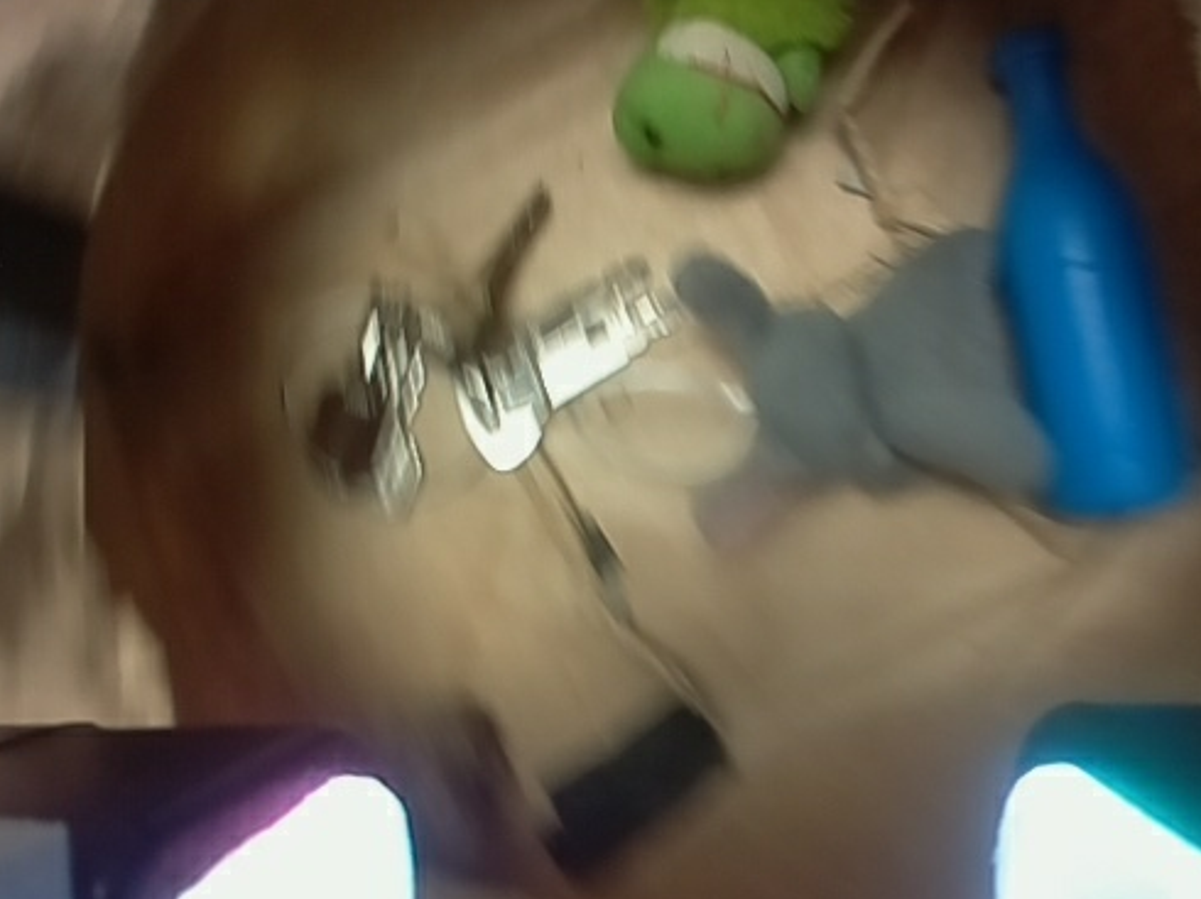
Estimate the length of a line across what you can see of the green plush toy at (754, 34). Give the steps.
Actual span ≈ 4.2 cm
Edge pixels: (652, 13), (832, 51)
Span in the image = √((832 − 652)² + (51 − 13)²) = 184 px
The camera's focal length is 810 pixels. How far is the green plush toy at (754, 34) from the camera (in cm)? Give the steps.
Distance = focal length × actual span ÷ span in the image = 810 × 4.2 ÷ 184 = 18.5 cm
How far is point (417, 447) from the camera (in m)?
0.21
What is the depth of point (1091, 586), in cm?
20.1
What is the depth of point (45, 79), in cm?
11.6
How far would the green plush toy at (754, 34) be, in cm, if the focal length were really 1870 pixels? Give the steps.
Distance = focal length × actual span ÷ span in the image = 1870 × 4.2 ÷ 184 = 42.7 cm
